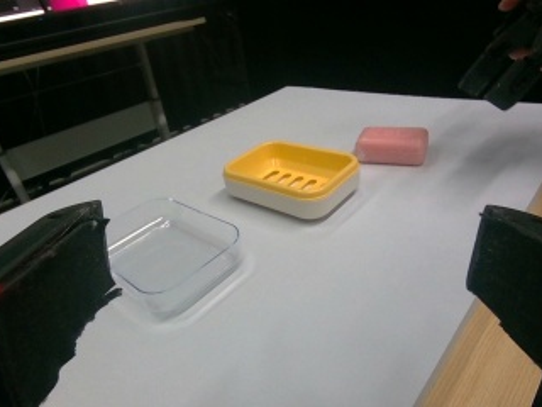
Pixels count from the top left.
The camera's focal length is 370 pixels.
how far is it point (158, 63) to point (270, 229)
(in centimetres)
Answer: 182.8cm
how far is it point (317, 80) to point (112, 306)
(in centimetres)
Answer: 107.6cm
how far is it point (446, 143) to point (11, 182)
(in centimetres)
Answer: 175.9cm
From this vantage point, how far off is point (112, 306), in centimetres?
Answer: 29.0cm from the camera.
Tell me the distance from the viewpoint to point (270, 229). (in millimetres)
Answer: It's roughly 353mm from the lens.
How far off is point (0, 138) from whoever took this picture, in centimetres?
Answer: Close to 158.2cm.
